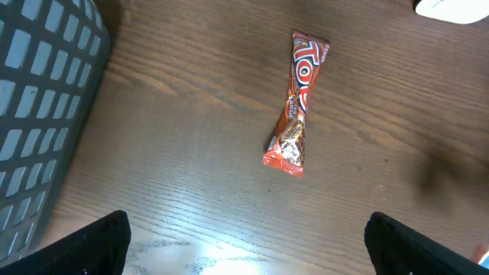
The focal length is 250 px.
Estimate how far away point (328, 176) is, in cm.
33.0
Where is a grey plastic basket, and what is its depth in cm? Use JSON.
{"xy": [55, 44], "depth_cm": 20.4}
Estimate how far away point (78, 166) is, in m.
0.316
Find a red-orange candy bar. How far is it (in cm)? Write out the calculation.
Pixel: (284, 155)
Opposite edges: (282, 168), (313, 37)
Apparent size = √((313 − 282)² + (168 − 37)²) = 135 px
Real size ≈ 16.9 cm
Depth = focal length × real size / apparent size = 250 × 16.9 / 135 = 31.3 cm
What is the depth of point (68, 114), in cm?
26.1
